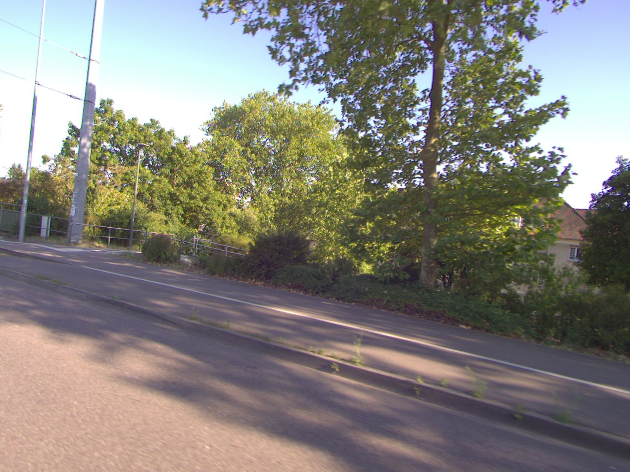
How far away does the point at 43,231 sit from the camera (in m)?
16.4

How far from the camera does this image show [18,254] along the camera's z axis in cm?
1188

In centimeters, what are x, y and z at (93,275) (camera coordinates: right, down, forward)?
(-535, 91, 920)

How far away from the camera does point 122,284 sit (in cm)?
837

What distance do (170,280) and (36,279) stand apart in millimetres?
2762

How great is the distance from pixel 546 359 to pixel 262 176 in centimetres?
3816

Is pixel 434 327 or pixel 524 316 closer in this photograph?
pixel 434 327

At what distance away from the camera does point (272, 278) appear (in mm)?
10559

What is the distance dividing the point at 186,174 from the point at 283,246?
21.3 m

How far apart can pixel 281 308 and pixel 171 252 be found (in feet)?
21.3

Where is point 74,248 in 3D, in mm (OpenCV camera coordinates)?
(-9173, 459, 14569)

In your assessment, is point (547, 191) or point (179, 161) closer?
point (547, 191)

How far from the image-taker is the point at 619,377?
559 cm

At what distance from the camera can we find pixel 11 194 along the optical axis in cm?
2029

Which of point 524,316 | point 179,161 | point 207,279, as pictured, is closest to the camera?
point 524,316

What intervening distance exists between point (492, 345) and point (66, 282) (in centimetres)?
830

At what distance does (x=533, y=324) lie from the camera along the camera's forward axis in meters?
8.01

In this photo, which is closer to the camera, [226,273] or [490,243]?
[490,243]

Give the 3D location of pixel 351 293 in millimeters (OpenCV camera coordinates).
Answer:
(832, 1275, 9070)

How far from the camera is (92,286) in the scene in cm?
781

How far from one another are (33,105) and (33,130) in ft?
3.24

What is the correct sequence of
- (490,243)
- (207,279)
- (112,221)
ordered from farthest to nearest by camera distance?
(112,221) > (207,279) > (490,243)

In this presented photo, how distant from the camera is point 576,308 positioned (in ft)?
25.0
